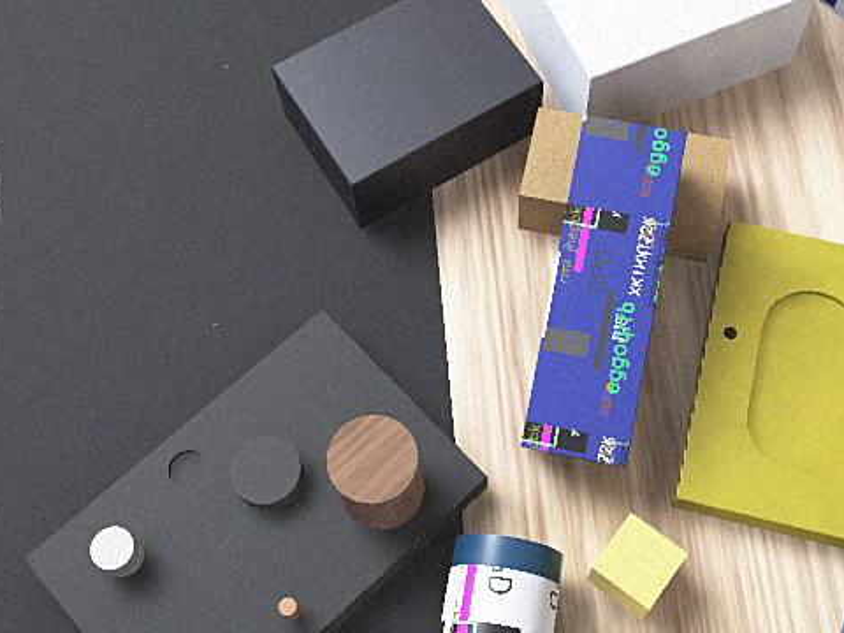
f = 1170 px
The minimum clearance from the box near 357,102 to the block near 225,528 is 6 cm.
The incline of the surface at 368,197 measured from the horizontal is 90°.
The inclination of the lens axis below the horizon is 67°.
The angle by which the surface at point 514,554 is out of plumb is 83°.
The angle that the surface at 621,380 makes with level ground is 18°.
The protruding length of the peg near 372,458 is 5 cm.
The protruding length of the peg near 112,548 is 2 cm.
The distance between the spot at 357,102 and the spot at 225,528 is 24 cm.
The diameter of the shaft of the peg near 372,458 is 4 cm.
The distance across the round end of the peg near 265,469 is 4 cm.
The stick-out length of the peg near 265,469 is 1 cm.
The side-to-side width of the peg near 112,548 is 2 cm.
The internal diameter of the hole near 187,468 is 2 cm.
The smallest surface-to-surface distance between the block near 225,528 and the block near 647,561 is 7 cm.
